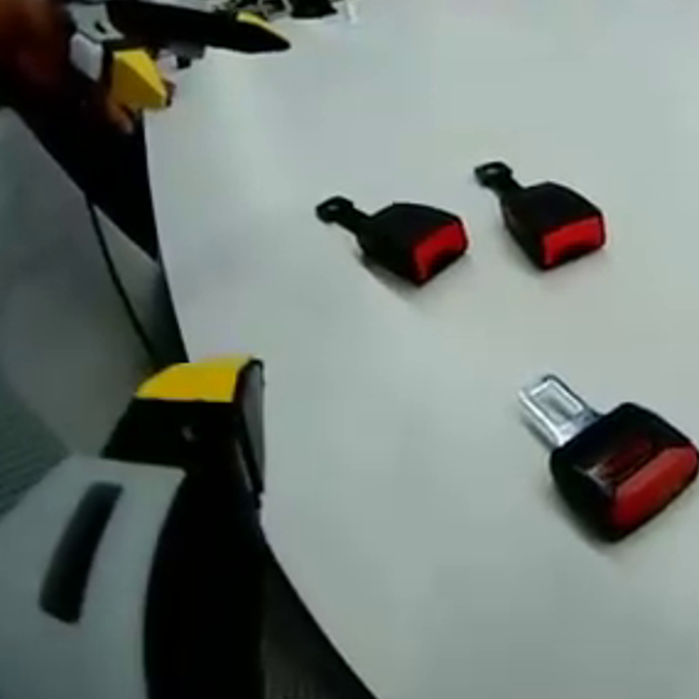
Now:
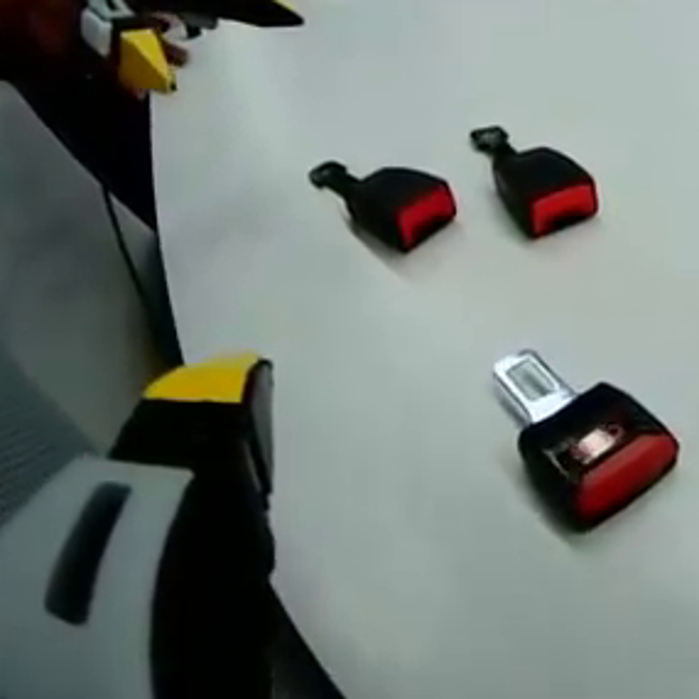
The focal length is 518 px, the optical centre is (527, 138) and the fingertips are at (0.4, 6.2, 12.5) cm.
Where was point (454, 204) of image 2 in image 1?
[466, 238]
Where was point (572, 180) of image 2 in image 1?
[580, 213]
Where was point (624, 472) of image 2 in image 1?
[653, 484]
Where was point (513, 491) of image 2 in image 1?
[545, 508]
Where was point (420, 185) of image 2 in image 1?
[432, 220]
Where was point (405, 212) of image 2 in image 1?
[419, 246]
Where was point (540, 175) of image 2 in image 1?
[548, 209]
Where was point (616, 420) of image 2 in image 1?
[643, 436]
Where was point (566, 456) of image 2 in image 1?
[599, 472]
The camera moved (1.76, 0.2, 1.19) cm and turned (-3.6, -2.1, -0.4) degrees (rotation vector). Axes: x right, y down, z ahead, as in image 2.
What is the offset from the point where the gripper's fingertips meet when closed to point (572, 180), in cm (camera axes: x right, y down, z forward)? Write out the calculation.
Match in image 1: (580, 213)
Lens distortion: small
With the camera's turn undone = (580, 213) rotated by (3.6, 2.1, 0.4) degrees = (598, 181)
Parallax in x = 598 - 572 = 26 px
Pixels from centre = 598 - 527 = 71 px
Depth = (focal length · move right - pixels from centre · move ahead) / parallax = (518 · 1.76 - 71 · 1.19) / 26 = (911.68 - 84.49) / 26 = 827.19 / 26 = 31.8 cm
Right of the camera = (x - centre x) · depth / focal length = (572 - 527) · 31.8 / 518 = 2.8 cm
Down from the camera = (y - centre y) · depth / focal length = (180 - 138) · 31.8 / 518 = 2.6 cm
Offset = (right, down, depth) - fingertips = (2.8, 2.6, 31.8) - (0.4, 6.2, 12.5) = (2.4, -3.6, 19.3) cm
Between the fingers? no
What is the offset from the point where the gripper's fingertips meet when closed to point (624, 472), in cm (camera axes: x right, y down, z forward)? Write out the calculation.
Match in image 1: (653, 484)
Lens distortion: too large to triangulate
Depth by eye ≈ 15.4 cm
Right of the camera ≈ 3.4 cm
Down from the camera ≈ 11.8 cm
Offset = (right, down, depth) - fingertips = (3.4, 11.8, 15.4) - (0.4, 6.2, 12.5) = (3.0, 5.6, 2.9) cm
Between the fingers? no
